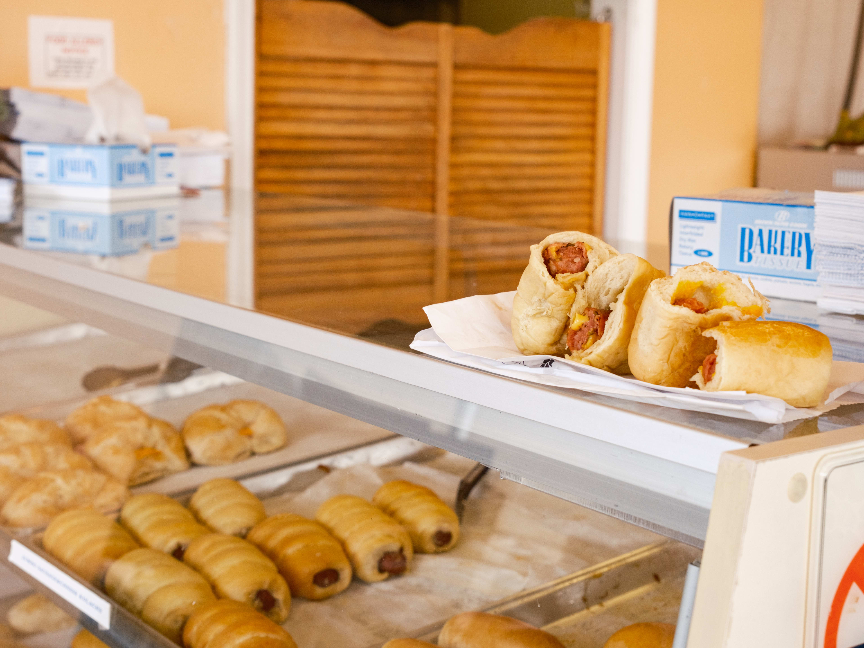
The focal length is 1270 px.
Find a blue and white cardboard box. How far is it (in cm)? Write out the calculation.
Location: (98, 170)
Edge pixels: (21, 170), (178, 172)
Size in pixels = sqrt((178 - 21)^2 + (172 - 170)^2) = 157 px
Physical size ≈ 26.5 cm
Distance = focal length * physical size / size in pixels = 1270 * 26.5 / 157 = 214.4 cm
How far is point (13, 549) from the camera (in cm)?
166.9
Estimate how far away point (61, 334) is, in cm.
188.7
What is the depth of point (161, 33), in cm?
307.9
